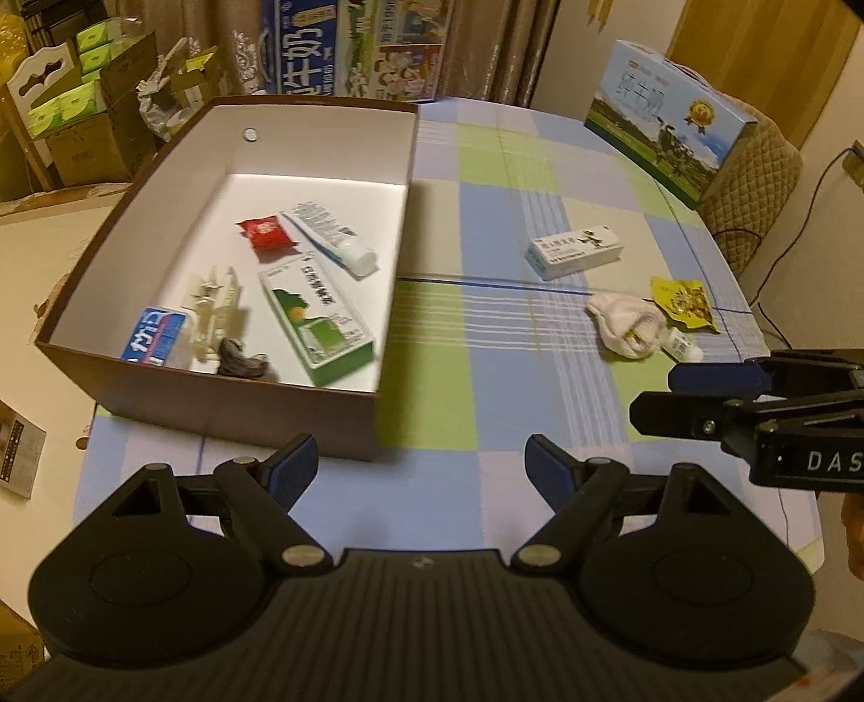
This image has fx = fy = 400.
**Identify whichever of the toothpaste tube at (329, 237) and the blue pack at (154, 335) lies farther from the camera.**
The toothpaste tube

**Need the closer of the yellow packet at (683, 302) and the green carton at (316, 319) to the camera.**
The green carton

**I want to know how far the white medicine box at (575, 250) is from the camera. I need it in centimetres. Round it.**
41cm

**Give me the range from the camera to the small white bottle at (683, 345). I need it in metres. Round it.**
0.36m

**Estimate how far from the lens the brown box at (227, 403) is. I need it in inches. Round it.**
8in

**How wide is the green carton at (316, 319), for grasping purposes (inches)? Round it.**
2in

